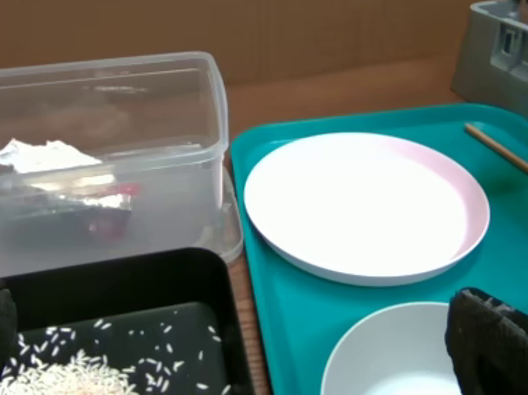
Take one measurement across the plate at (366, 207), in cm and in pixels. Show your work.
Real size ≈ 18.2 cm
Opposite edges: (246, 209), (488, 209)
Size in pixels = 488 - 246 = 242 px
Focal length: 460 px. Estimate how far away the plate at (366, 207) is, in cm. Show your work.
Distance = focal length × real size / size in pixels = 460 × 18.2 / 242 = 34.6 cm
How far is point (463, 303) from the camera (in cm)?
9.0
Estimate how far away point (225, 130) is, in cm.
30.0
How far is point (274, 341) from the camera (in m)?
0.275
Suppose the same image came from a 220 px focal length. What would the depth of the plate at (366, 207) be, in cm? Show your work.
Distance = focal length × real size / size in pixels = 220 × 18.2 / 242 = 16.5 cm
